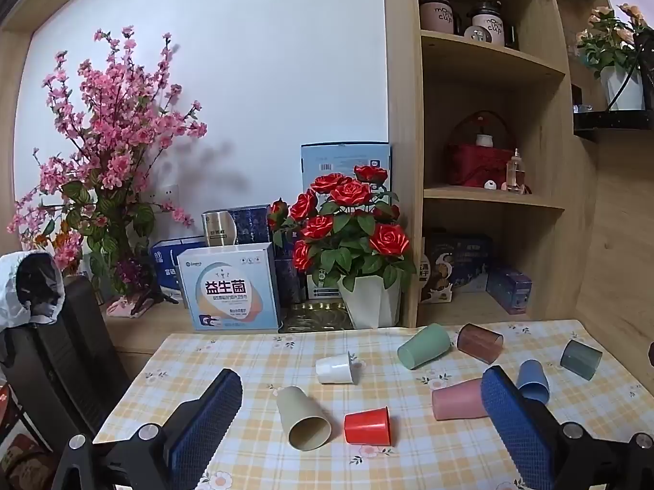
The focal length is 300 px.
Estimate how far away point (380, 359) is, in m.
0.644
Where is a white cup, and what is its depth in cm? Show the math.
Location: (335, 367)
Endpoints: (315, 372), (351, 367)
Size in pixels = sqrt((351 - 315)**2 + (372 - 367)**2) = 36 px
Actual size ~ 7.0 cm
Distance = focal length * actual size / size in pixels = 300 * 7.0 / 36 = 58.3 cm
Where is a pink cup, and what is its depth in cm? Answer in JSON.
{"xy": [458, 400], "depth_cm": 44.8}
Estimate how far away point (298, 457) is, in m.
0.401
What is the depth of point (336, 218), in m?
0.574
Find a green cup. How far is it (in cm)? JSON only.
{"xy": [423, 345], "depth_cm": 60.3}
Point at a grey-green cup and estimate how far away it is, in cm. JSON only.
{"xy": [580, 358], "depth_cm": 51.9}
